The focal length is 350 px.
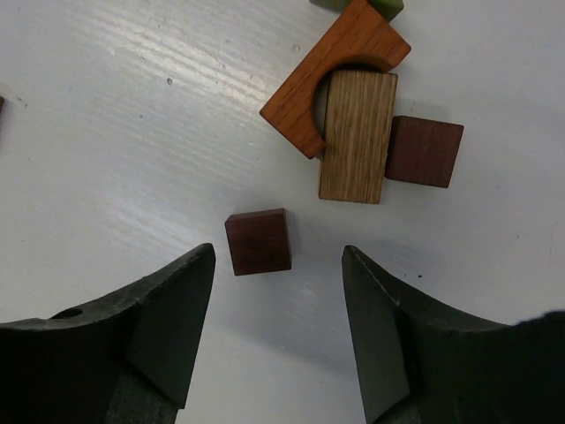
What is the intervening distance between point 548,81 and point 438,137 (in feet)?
0.206

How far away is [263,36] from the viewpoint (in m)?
0.163

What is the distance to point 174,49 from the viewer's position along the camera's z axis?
6.52 inches

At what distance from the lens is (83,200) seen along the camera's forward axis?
185 millimetres

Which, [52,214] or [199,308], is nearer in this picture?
[199,308]

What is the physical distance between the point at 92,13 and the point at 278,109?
10.5 cm

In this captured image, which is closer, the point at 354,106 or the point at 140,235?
the point at 354,106

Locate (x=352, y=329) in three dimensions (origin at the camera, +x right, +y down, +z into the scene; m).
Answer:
(0.022, 0.043, 0.123)

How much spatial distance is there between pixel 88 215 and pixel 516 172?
22.6 cm

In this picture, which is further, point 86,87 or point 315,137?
point 86,87

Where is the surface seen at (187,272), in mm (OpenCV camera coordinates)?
(-33, 20, 112)

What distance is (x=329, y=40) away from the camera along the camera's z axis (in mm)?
136

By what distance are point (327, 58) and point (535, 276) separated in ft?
0.531

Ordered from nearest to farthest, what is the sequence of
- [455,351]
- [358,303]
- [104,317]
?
1. [455,351]
2. [104,317]
3. [358,303]

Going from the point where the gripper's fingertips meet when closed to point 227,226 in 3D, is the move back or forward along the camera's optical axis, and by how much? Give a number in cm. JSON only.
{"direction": "forward", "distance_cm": 2.4}

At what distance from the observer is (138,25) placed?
0.164 m

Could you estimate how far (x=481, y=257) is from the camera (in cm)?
18.6

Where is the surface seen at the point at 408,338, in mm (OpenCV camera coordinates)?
(22, 24, 64)

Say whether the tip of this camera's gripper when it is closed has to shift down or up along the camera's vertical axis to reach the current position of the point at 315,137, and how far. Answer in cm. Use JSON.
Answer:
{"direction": "up", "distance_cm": 4.9}

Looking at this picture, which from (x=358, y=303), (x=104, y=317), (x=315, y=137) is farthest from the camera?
(x=315, y=137)

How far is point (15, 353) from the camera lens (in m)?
0.047

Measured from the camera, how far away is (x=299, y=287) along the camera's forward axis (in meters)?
0.193

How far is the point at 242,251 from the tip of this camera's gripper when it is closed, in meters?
0.032

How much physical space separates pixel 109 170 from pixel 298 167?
0.326 feet

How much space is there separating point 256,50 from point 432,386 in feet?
0.510

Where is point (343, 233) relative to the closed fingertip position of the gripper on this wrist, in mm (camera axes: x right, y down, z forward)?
(34, -6, 36)

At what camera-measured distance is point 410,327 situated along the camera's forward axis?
0.067 meters
